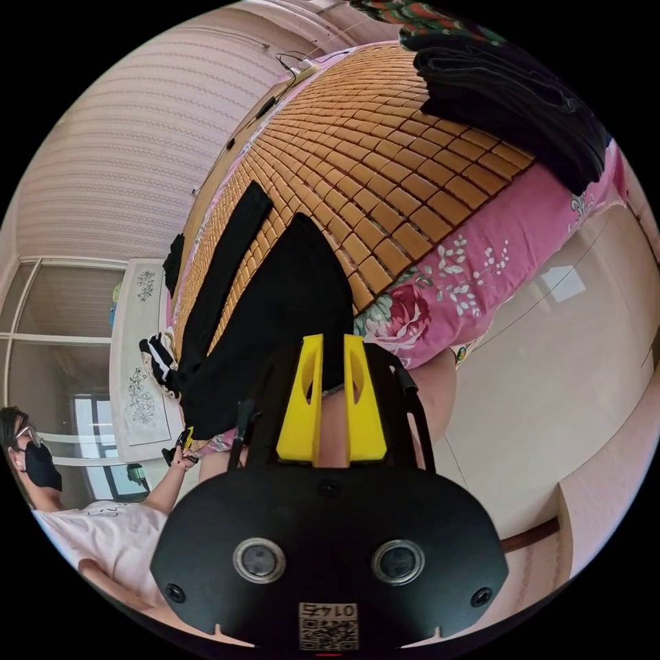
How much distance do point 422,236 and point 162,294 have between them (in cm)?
202.2

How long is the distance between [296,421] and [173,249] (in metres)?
1.978

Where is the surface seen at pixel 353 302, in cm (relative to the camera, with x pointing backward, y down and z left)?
(-19.7, -3.7, -2.2)

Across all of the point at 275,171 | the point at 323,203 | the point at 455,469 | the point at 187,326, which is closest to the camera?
the point at 323,203

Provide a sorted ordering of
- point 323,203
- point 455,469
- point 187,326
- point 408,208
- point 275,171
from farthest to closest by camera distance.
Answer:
1. point 187,326
2. point 455,469
3. point 275,171
4. point 323,203
5. point 408,208

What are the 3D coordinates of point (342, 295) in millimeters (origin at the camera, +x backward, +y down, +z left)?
(-198, -45, -11)

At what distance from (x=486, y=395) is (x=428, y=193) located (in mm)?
596

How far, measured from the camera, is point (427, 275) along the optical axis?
15.2 centimetres

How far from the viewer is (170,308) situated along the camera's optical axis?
1305 millimetres

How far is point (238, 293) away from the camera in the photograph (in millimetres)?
374

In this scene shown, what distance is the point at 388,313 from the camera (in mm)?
177

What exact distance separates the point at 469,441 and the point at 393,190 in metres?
0.701

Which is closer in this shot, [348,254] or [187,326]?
[348,254]

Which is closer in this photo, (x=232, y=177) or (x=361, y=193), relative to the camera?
(x=361, y=193)

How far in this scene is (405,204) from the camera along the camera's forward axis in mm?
155

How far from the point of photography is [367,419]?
0.069m

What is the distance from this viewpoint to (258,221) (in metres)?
0.317

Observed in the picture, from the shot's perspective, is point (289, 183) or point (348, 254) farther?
point (289, 183)

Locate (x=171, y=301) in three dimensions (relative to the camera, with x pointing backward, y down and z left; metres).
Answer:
(-1.299, -0.312, 1.369)

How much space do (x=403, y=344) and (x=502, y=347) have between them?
51.5 cm

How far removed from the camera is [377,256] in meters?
0.179

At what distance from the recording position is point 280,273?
0.268 metres

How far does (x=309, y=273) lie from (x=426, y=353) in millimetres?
167
